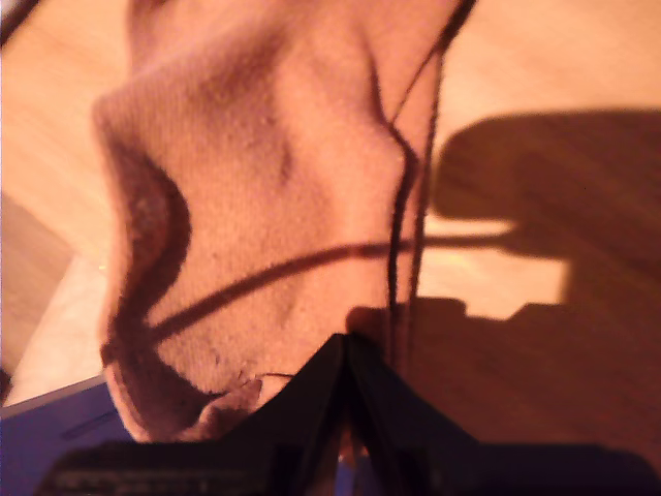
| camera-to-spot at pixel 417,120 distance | 13 centimeters |
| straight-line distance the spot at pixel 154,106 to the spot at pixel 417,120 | 7 centimeters |
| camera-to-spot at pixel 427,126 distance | 13 centimeters |
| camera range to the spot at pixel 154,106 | 13 centimeters |
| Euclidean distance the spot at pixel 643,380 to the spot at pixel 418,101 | 9 centimeters |
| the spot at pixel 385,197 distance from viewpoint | 13 centimeters |
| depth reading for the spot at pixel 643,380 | 12 centimeters |
